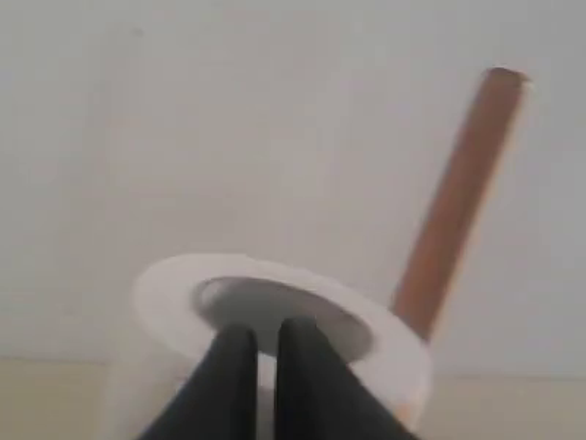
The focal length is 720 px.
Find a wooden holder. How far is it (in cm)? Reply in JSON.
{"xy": [460, 201], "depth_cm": 34.7}
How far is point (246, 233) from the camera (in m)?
0.627
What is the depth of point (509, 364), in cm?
79.2
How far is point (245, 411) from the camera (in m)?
0.088
